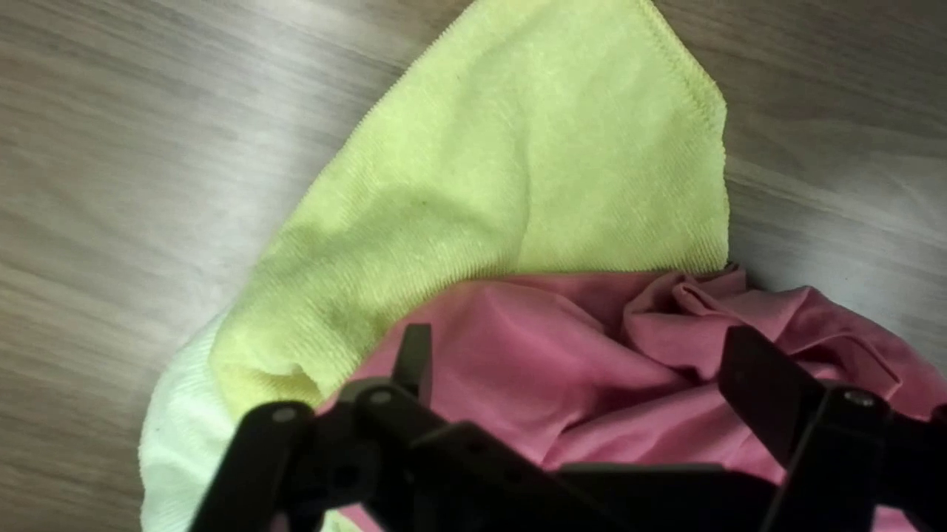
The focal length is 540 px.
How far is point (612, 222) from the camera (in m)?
0.240
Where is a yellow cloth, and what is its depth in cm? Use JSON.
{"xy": [530, 161], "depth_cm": 23.2}
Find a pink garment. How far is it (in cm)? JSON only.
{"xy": [577, 360], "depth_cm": 21.5}
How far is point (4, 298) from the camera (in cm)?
23.4
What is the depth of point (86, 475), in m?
0.249
